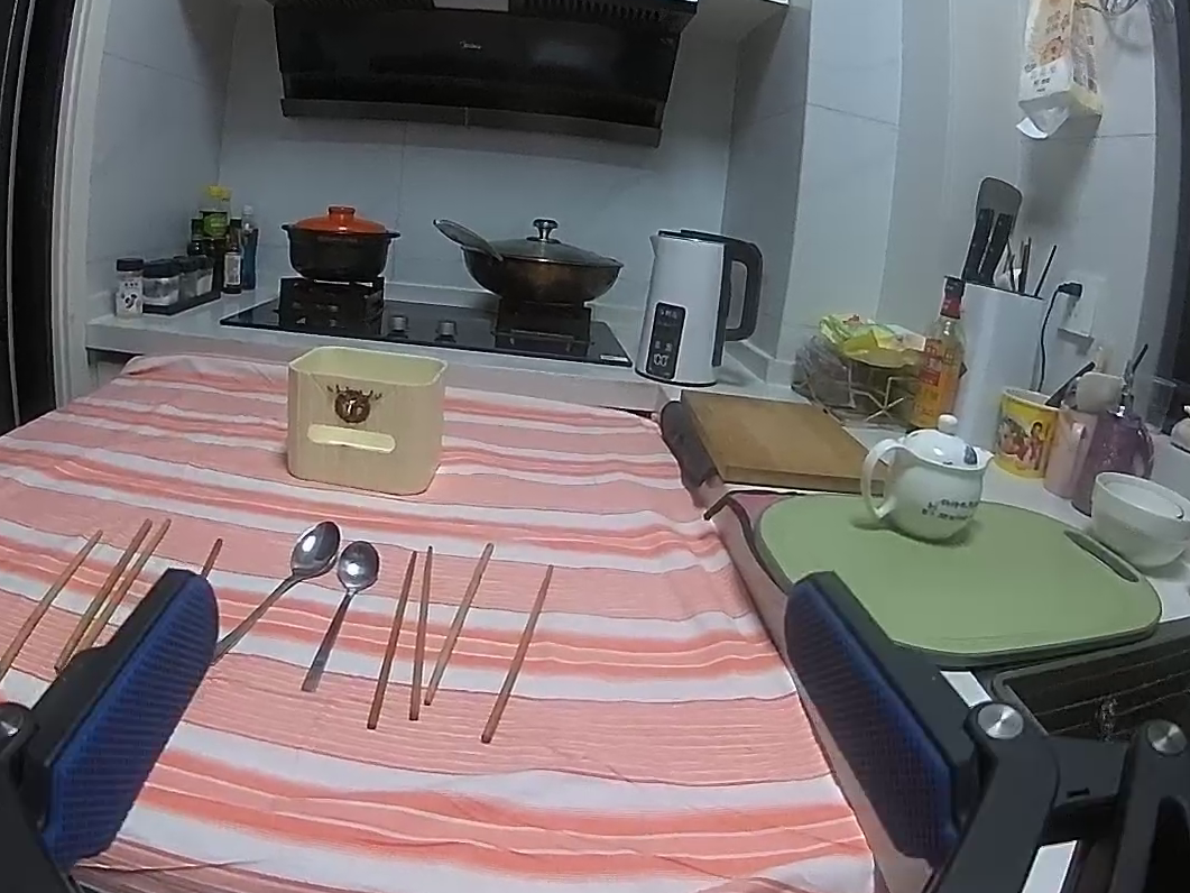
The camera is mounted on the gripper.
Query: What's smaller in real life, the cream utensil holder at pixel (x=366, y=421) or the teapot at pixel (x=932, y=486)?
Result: The teapot.
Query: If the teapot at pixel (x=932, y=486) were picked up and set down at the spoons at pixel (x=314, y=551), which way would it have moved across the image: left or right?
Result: Left.
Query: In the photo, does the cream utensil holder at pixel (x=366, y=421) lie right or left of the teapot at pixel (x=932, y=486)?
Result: Left.
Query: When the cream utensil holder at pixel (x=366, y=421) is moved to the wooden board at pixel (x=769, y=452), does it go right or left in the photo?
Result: Right.
